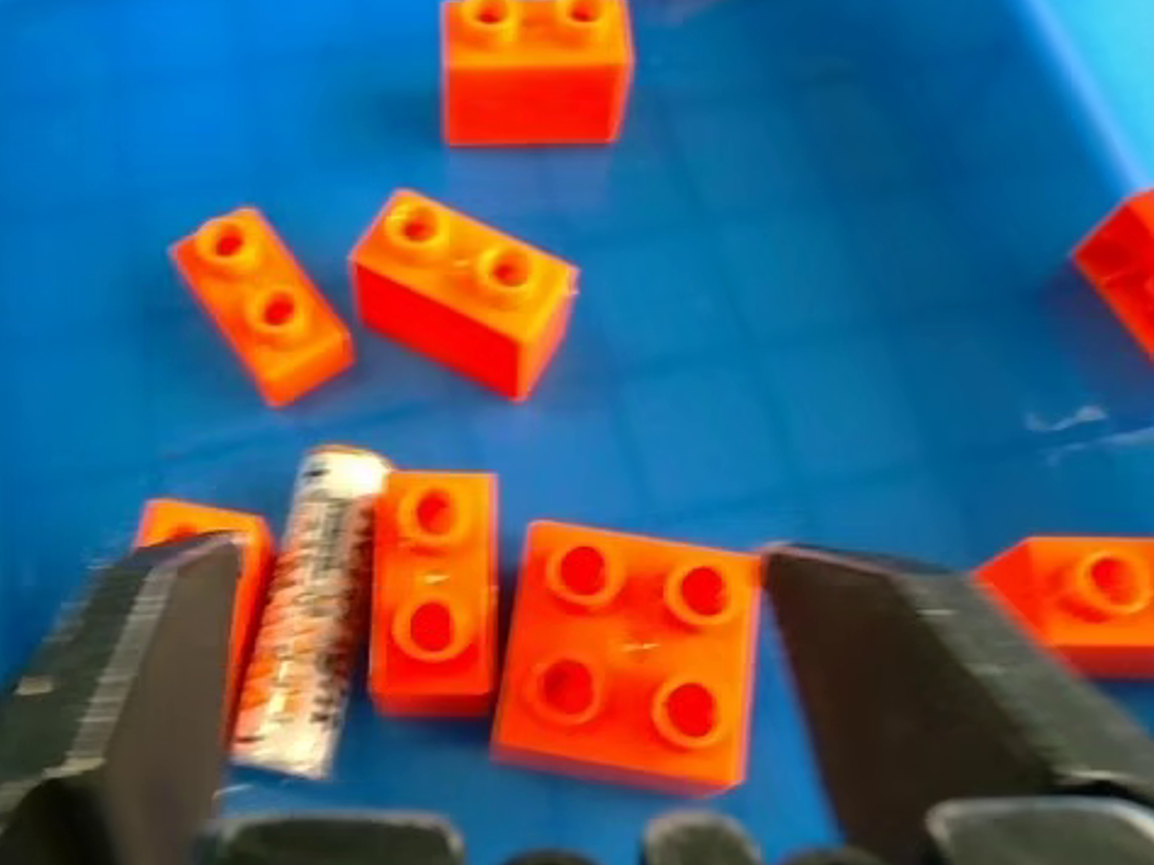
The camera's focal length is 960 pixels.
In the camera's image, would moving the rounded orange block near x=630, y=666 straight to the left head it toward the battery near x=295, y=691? yes
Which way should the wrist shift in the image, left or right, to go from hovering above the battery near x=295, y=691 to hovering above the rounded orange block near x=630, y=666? right
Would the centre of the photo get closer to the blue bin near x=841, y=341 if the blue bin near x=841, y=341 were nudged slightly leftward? yes
